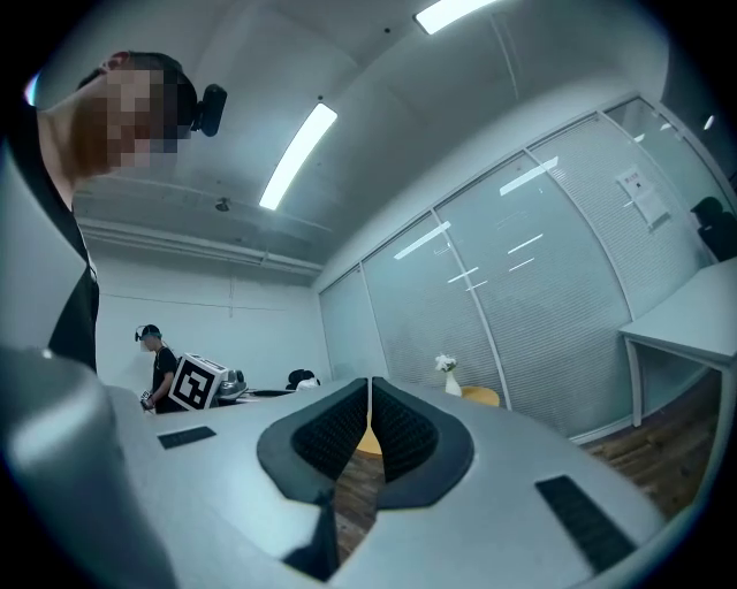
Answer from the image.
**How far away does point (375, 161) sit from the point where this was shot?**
217 cm

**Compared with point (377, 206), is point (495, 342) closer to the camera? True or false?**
True

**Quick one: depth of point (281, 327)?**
239 cm

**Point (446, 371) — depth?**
102 cm

